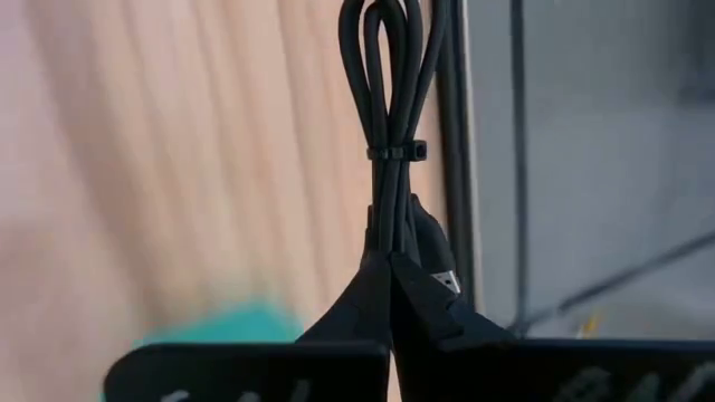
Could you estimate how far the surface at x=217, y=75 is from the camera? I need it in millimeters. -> Somewhere near 250 mm.
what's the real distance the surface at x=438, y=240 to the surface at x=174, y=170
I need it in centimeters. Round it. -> It's about 19 cm.
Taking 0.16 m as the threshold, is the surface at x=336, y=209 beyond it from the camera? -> Yes
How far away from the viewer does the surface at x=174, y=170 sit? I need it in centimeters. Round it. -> 25 cm from the camera.
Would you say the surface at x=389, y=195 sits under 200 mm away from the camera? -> Yes
